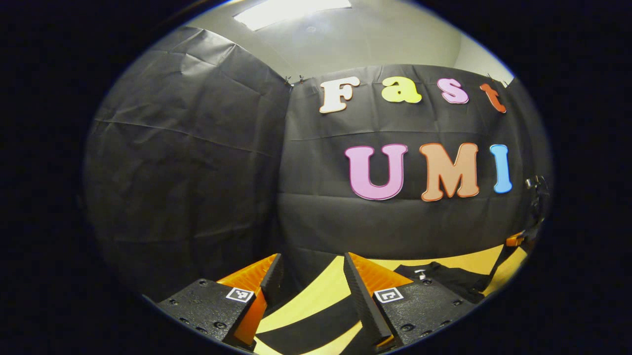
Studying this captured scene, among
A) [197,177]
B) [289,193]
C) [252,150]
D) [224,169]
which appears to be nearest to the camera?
[197,177]

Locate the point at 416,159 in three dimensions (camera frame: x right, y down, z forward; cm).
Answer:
(47.5, -10.7, 62.5)

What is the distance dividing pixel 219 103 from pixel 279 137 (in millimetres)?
499

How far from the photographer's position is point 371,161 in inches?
29.30

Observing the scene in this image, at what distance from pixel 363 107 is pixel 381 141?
0.27m

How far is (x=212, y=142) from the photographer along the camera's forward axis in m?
0.49

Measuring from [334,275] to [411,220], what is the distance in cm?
43.5

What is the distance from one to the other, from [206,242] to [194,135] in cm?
44.4

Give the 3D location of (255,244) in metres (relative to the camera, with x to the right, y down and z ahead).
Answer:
(-0.308, 0.375, 0.684)

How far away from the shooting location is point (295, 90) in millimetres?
1104

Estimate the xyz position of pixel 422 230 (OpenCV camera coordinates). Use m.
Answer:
(0.493, 0.269, 0.567)

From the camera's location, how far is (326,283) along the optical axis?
426 millimetres

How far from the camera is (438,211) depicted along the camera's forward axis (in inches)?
21.25

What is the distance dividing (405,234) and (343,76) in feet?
3.94

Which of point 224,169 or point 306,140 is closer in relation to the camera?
point 224,169

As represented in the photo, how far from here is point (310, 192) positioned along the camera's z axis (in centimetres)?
88.4

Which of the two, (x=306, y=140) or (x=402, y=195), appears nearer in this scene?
(x=402, y=195)

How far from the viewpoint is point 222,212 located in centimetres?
53.3

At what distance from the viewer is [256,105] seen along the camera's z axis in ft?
2.46

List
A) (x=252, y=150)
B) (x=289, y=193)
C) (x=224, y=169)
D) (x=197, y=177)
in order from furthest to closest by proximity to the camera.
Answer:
(x=289, y=193) > (x=252, y=150) > (x=224, y=169) > (x=197, y=177)

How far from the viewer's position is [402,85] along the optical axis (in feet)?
2.22

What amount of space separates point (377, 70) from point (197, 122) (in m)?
1.11

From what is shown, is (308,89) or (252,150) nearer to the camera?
(252,150)
